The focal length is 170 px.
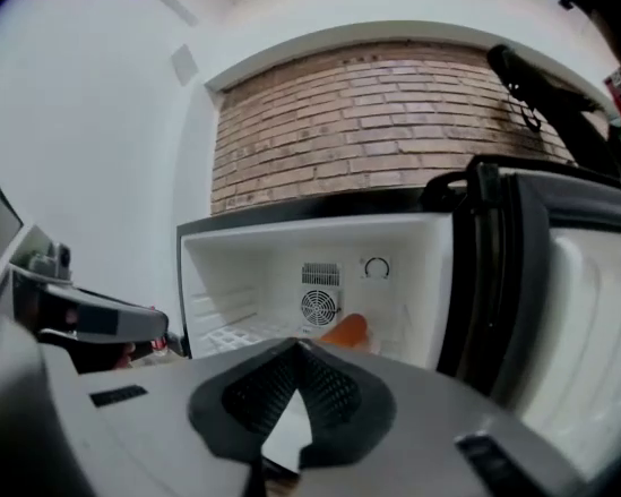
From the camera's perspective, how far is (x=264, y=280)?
44.4cm

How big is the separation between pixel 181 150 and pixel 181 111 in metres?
0.248

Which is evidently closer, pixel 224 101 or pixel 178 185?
pixel 178 185

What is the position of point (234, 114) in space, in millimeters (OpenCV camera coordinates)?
(-391, -715, 726)

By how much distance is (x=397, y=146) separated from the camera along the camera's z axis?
503mm

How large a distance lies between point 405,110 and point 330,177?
39.0 centimetres

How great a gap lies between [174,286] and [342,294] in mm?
639

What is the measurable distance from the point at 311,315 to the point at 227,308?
19.0 centimetres

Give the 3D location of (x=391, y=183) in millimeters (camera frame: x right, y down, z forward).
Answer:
(264, -208, 510)

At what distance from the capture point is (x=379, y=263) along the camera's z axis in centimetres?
31.8

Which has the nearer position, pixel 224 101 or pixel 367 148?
pixel 367 148

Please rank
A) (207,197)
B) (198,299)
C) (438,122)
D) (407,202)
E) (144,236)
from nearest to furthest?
(407,202) < (198,299) < (438,122) < (144,236) < (207,197)

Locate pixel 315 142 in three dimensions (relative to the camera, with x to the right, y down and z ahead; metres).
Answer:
(0.021, -0.402, 0.590)

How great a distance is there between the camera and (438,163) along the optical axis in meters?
0.463

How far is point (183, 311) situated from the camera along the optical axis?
270 mm

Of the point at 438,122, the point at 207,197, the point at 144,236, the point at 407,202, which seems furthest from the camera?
the point at 207,197

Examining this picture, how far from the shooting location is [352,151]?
21.58 inches

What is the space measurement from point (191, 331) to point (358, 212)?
35.4 cm

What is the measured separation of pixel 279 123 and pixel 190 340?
817mm

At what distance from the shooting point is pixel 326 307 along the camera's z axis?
1.179 feet

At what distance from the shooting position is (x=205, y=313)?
0.296m

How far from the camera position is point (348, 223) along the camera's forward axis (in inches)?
5.32

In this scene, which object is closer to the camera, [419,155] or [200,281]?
[200,281]
